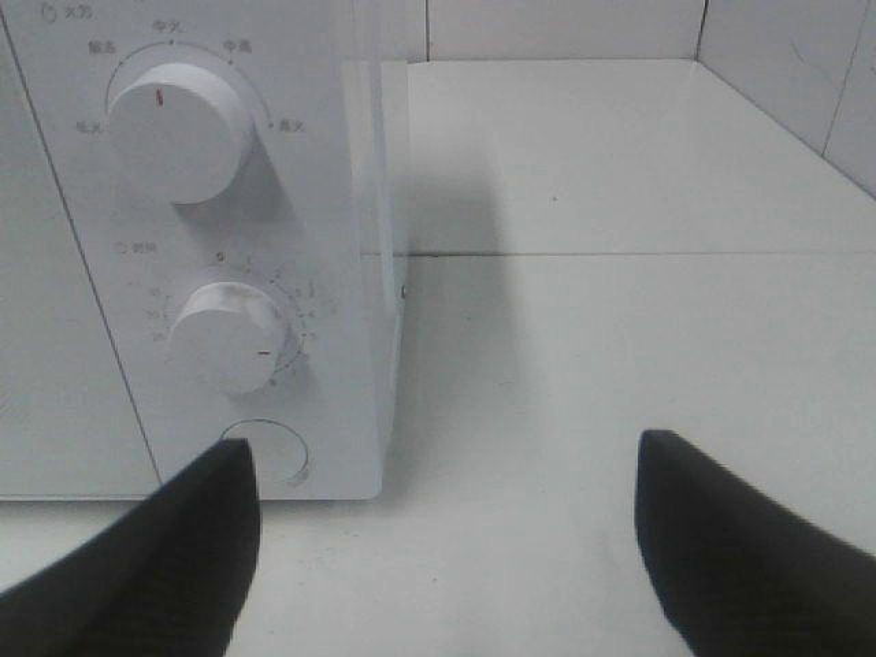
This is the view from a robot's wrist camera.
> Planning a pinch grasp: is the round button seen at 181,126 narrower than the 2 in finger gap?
yes
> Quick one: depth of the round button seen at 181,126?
7.5 in
